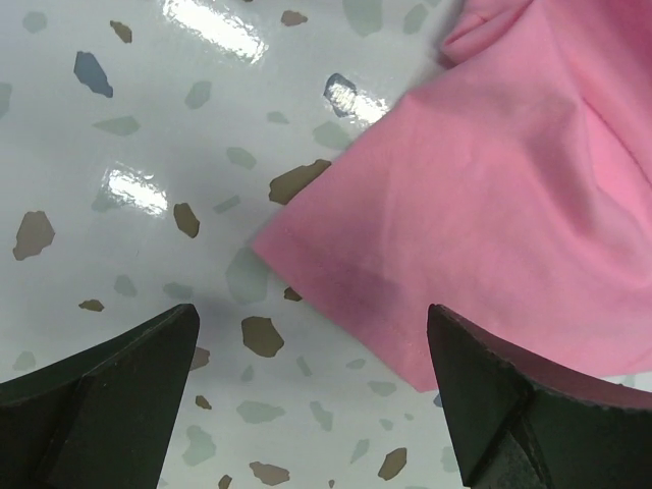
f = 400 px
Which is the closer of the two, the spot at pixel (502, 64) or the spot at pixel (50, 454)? the spot at pixel (50, 454)
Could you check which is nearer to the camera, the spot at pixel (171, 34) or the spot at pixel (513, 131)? the spot at pixel (171, 34)
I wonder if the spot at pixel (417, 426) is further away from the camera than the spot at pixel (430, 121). yes
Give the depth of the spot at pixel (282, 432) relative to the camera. 18.4 centimetres
